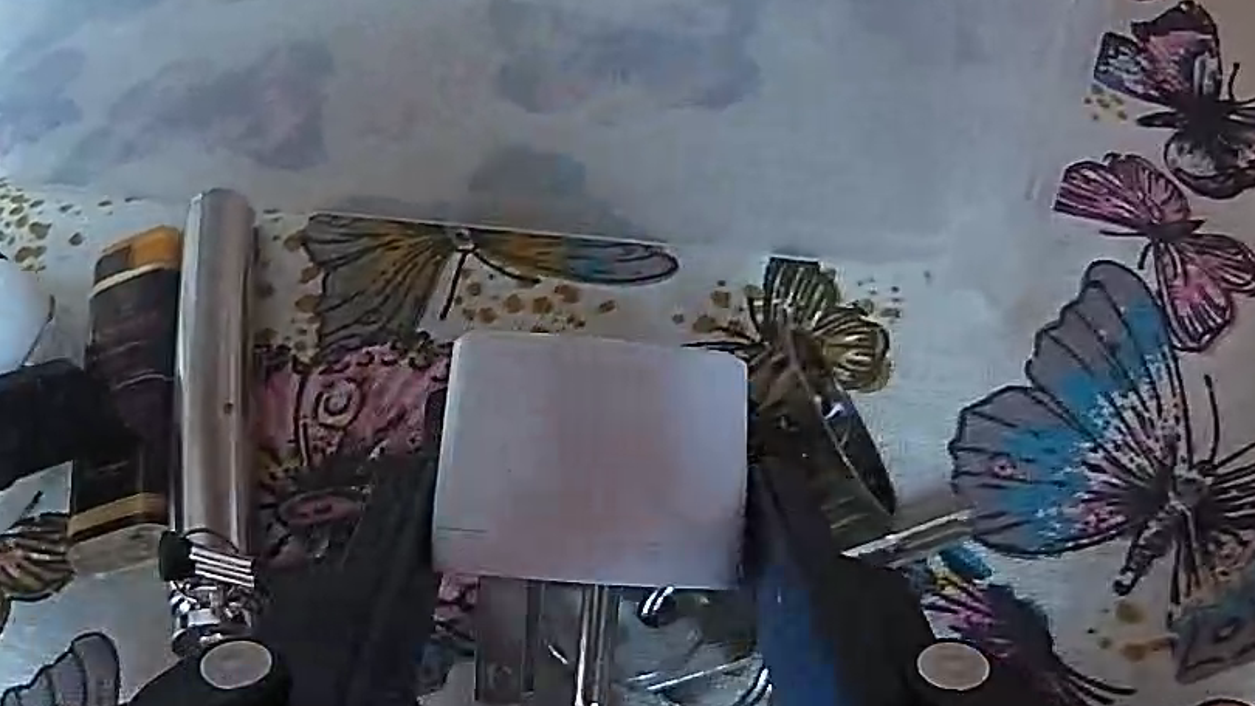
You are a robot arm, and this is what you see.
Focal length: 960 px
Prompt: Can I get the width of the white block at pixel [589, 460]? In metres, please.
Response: 0.035 m.

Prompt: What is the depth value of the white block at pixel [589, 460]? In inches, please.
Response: 4.1 in.

